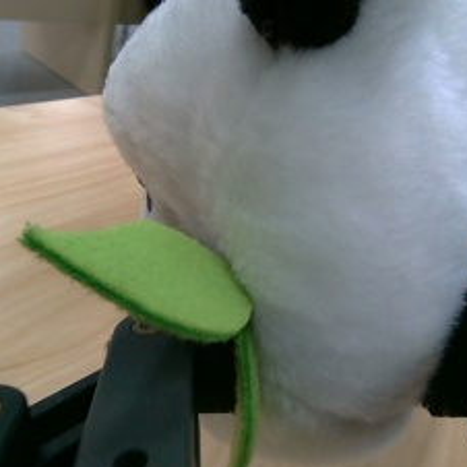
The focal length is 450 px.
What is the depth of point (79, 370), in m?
0.234
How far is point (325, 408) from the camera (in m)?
0.074
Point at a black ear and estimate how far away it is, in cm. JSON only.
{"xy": [296, 23], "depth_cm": 6.0}
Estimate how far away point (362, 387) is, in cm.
7.3
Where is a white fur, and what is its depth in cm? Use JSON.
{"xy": [339, 160], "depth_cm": 6.1}
